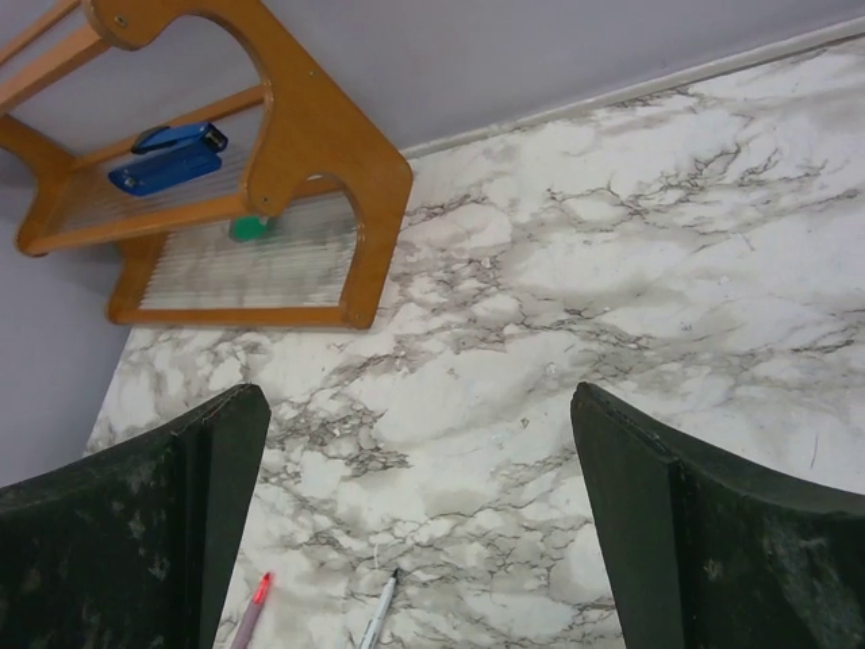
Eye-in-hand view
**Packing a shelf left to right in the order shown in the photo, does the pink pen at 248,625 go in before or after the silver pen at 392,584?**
before

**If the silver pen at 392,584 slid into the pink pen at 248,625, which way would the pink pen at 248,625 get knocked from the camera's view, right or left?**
left

